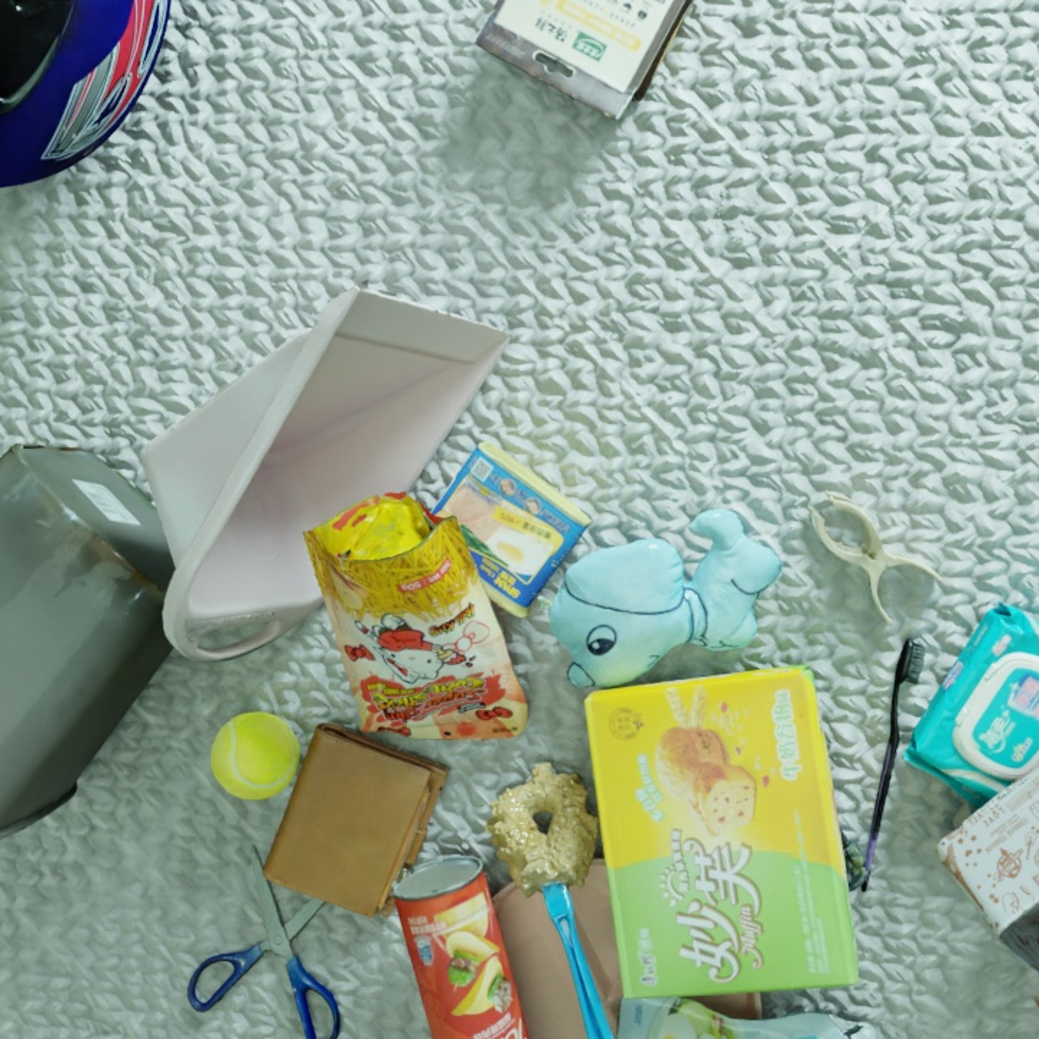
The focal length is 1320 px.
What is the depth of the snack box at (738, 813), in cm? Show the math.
Edges: (698, 678), (742, 991)
Physical size ≈ 21.7 cm
Size in pixels = √((742 − 698)² + (991 − 678)²) = 316 px
Depth = focal length × physical size / size in pixels = 1320 × 21.7 / 316 = 90.6 cm
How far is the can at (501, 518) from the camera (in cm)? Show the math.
Edges: (444, 492), (556, 571)
Physical size ≈ 9.7 cm
Size in pixels = √((556 − 444)² + (571 − 492)²) = 137 px
Depth = focal length × physical size / size in pixels = 1320 × 9.7 / 137 = 93.5 cm
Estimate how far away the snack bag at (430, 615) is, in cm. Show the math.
Edges: (378, 495), (453, 739)
Physical size ≈ 17.9 cm
Size in pixels = √((453 − 378)² + (739 − 495)²) = 255 px
Depth = focal length × physical size / size in pixels = 1320 × 17.9 / 255 = 92.7 cm
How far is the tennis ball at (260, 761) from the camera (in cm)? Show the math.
Edges: (209, 756), (300, 756)
Physical size ≈ 6.8 cm
Size in pixels = 300 − 209 = 91 px
Depth = focal length × physical size / size in pixels = 1320 × 6.8 / 91 = 98.6 cm
